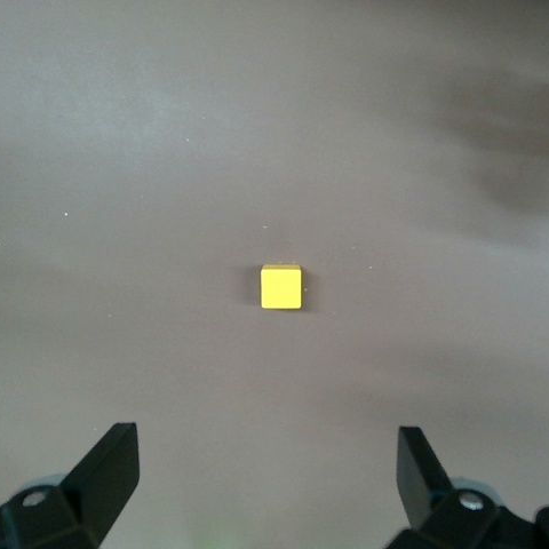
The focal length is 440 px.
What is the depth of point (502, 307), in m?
0.61
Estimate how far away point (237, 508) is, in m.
0.65
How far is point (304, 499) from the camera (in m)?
0.65
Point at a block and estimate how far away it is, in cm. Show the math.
Position in the image: (281, 287)
Endpoints: (281, 264), (281, 309)
Size in the image = 309 - 264 = 45 px
True size: about 5.6 cm
Distance = focal length * true size / size in the image = 440 * 5.6 / 45 = 54.8 cm
